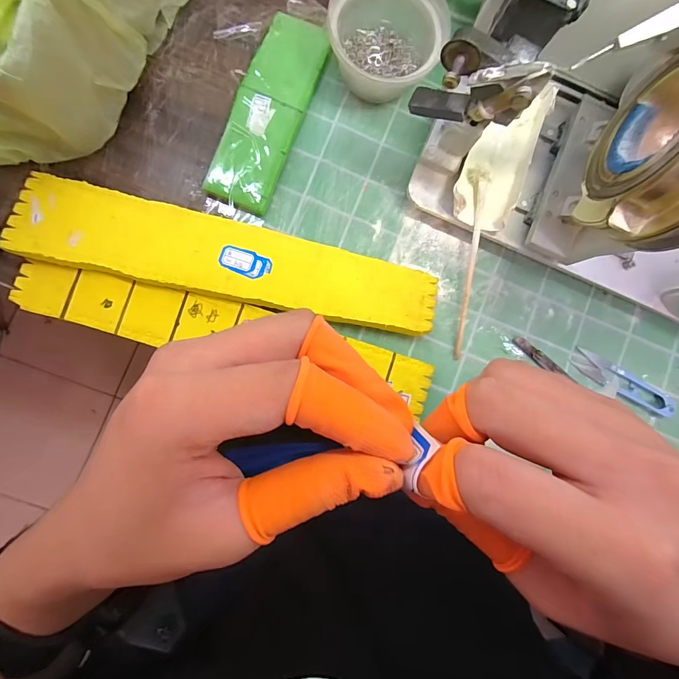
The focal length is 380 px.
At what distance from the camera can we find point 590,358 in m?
0.358

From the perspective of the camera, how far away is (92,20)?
0.250m

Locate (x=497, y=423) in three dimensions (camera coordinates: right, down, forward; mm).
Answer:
(53, 28, 130)

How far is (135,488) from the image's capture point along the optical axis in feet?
0.388

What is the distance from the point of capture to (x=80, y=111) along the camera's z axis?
27.1 centimetres

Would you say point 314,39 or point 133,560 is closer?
point 133,560

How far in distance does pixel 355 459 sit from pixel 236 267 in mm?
220

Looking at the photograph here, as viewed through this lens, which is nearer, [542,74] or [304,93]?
[542,74]

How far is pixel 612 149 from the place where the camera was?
238 mm

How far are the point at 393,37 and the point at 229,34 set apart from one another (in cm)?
15.1

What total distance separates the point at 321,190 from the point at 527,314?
0.223 meters

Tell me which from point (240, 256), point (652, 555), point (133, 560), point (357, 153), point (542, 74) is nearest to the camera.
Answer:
point (652, 555)

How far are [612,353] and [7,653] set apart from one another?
0.474 meters

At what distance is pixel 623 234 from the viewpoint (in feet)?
0.729

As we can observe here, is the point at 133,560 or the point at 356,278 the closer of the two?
the point at 133,560

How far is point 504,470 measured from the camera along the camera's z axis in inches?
4.59

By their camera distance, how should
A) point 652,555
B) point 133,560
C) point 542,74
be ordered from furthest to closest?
1. point 542,74
2. point 133,560
3. point 652,555

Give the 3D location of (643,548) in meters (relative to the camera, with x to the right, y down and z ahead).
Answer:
(0.083, 0.056, 0.107)

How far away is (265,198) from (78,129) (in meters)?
0.150

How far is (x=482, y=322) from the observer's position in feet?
1.143

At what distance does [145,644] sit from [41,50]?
1.181 ft

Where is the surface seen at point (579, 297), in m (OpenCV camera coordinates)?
(0.227, -0.041, 0.358)

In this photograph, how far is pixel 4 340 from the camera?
94.0 centimetres
